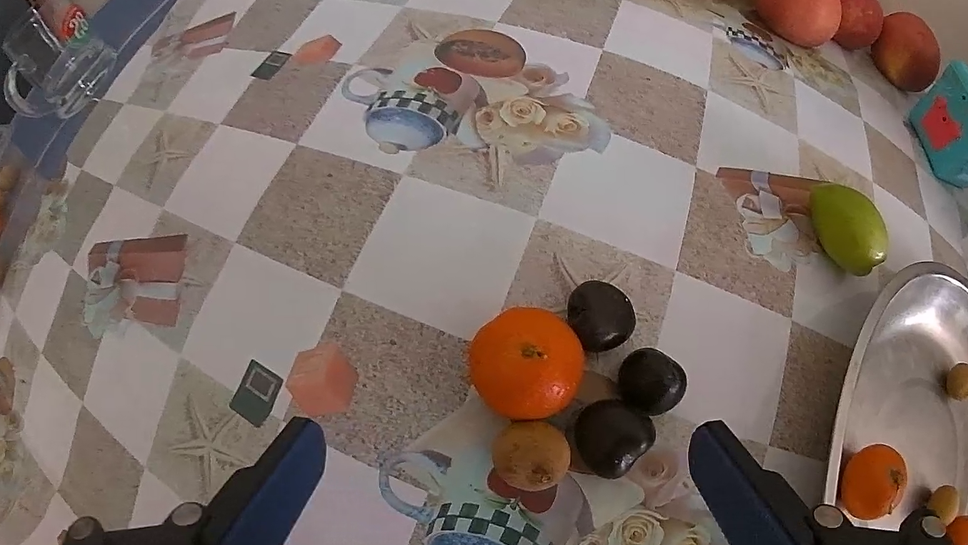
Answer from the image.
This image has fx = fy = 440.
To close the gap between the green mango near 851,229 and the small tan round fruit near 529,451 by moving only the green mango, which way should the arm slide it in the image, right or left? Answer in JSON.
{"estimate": "left"}
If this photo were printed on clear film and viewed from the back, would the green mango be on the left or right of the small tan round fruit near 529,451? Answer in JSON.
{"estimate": "left"}
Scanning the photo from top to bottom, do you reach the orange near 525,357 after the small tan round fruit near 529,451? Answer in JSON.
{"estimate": "no"}
